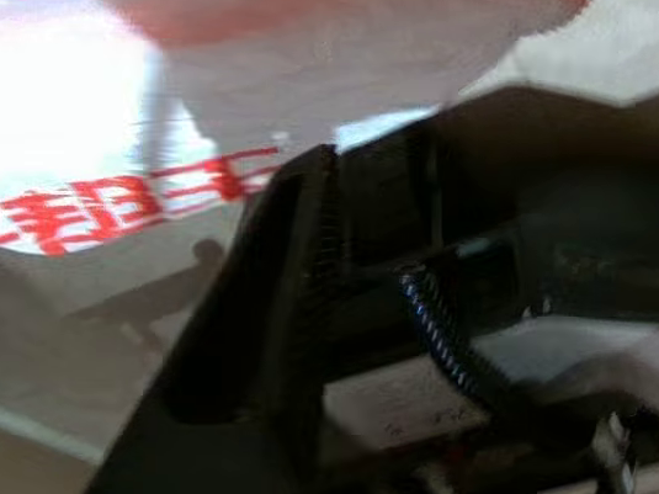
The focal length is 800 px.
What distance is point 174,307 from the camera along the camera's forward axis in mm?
875

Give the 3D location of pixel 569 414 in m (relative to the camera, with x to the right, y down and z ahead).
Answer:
(0.160, 0.112, 0.518)

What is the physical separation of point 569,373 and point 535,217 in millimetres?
100

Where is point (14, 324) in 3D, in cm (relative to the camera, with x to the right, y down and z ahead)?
(-32.8, 8.1, 91.3)

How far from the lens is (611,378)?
0.482m

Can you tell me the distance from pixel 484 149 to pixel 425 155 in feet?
0.303

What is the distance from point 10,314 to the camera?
0.898m

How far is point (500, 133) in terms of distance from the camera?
661mm

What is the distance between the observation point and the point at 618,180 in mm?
622

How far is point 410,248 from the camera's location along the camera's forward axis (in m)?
0.557

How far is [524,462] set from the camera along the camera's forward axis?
1.912 feet

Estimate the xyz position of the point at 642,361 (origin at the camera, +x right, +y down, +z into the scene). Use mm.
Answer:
(192, 71, 468)

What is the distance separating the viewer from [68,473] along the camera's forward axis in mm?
1104

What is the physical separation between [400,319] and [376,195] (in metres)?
0.126

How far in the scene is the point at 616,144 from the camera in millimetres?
660
